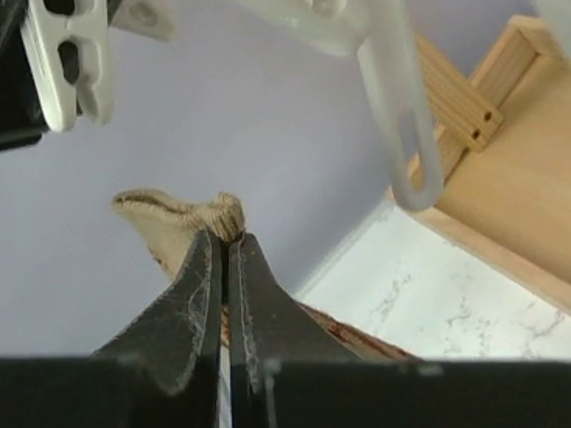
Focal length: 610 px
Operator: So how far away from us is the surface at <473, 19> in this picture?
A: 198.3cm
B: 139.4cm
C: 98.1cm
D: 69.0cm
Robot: D
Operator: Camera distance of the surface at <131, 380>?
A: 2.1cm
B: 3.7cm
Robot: B
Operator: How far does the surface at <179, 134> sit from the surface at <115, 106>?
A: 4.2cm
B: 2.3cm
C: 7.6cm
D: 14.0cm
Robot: C
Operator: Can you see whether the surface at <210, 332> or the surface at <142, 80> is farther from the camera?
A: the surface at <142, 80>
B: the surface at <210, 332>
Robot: A
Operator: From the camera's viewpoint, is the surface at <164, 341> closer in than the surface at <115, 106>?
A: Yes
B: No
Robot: A
